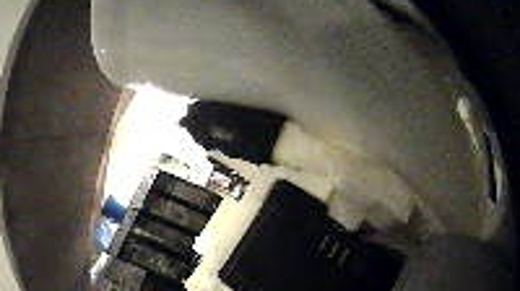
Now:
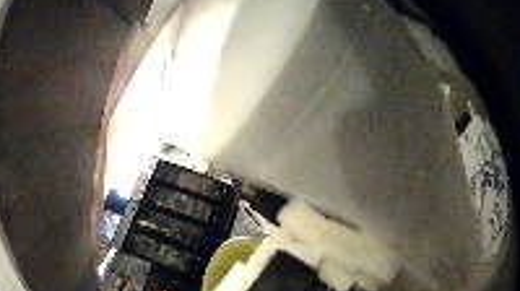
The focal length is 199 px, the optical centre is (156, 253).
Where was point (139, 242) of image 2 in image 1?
[134, 250]
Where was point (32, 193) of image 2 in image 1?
[36, 194]
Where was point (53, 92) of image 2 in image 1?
[66, 95]
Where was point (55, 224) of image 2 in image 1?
[55, 227]
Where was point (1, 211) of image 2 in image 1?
[5, 209]
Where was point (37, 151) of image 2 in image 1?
[45, 153]
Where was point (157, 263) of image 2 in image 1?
[151, 271]
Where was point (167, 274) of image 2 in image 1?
[161, 282]
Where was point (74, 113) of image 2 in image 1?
[83, 118]
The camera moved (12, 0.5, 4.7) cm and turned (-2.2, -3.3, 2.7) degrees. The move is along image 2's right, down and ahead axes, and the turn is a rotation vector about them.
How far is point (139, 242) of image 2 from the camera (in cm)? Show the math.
In image 1: (134, 250)
Lens distortion: small
Without the rotation = (134, 250) rotated by (2.2, 3.3, -2.7) degrees = (145, 243)
Shift in x = 145 - 139 = 6 px, too small to triangulate
Depth by eye ~ 377.9 cm
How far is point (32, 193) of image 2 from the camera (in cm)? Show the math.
In image 1: (36, 194)
Lens distortion: too large to triangulate
Depth by eye ~ 175.4 cm
